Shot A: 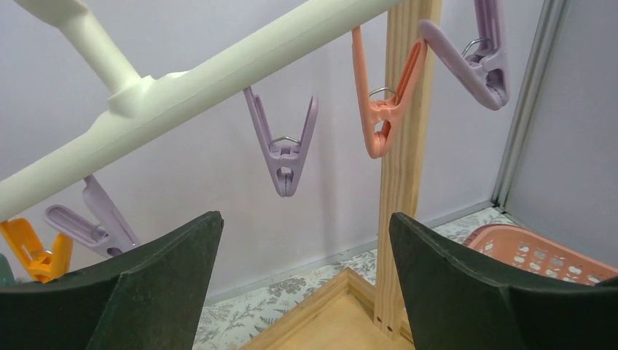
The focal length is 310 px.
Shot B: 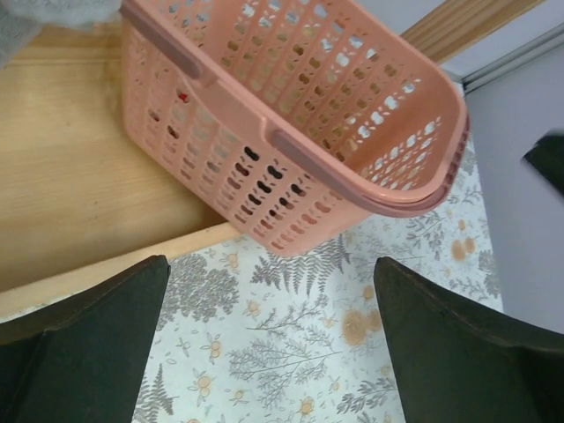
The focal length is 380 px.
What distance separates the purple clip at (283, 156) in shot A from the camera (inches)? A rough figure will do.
It's about 6 in away.
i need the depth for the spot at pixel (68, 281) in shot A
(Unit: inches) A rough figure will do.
Looks like 3 in.
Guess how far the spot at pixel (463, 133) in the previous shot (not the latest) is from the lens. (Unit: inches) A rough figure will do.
About 27 in from the camera.
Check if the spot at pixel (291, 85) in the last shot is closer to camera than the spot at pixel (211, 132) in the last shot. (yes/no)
No.
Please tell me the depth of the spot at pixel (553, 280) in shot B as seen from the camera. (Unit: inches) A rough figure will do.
Roughly 28 in.
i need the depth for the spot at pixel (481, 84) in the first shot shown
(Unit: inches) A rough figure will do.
It's roughly 6 in from the lens.
